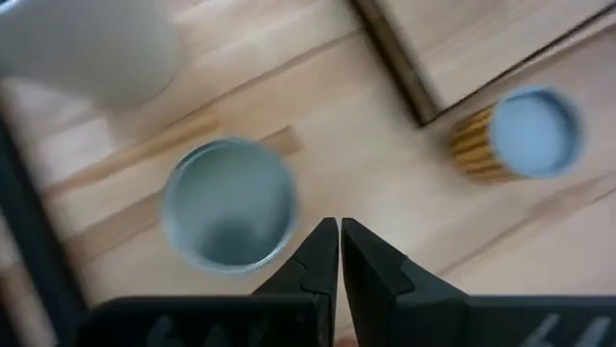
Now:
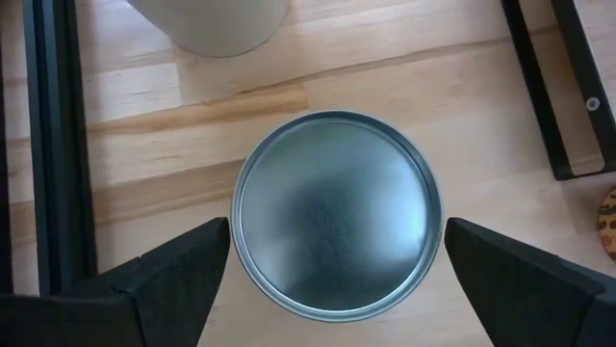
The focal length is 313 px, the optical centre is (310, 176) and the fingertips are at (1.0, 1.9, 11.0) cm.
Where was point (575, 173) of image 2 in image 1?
[428, 119]
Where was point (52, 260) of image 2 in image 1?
[49, 302]
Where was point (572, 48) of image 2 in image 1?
[392, 36]
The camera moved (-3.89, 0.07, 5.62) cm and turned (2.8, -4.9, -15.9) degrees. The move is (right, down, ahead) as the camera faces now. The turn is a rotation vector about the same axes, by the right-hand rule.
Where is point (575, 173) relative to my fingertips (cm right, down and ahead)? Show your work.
Same point in image 1: (428, 119)
Lens distortion: small
With the camera's turn undone = (428, 119) rotated by (-2.8, 4.9, 15.9) degrees = (468, 172)
Disparity in x = 468 − 575 = -107 px
Pixels from centre = 468 − 310 = 158 px
Depth = (focal length × move right − pixels from centre × move ahead) ÷ disparity = (313 × (-3.89) − 158 × 5.62) ÷ (-107) = (-1217.57 − 887.96) ÷ (-107) = -2105.53 ÷ (-107) = 19.7 cm
Right of the camera ≈ 16.9 cm
Down from the camera ≈ -0.2 cm
Offset = (right, down, depth) − fingertips = (16.9, -0.2, 19.7) − (1.0, 1.9, 11.0) = (15.9, -2.1, 8.7) cm
Between the fingers? no
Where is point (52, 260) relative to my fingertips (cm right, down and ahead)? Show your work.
Same point in image 1: (49, 302)
Lens distortion: small, but the point shifts too little to triangulate reliably
Depth ≈ 17.9 cm
Right of the camera ≈ -15.0 cm
Down from the camera ≈ 4.9 cm
Offset = (right, down, depth) − fingertips = (-15.0, 4.9, 17.9) − (1.0, 1.9, 11.0) = (-16.0, 3.0, 6.9) cm
Between the fingers? no
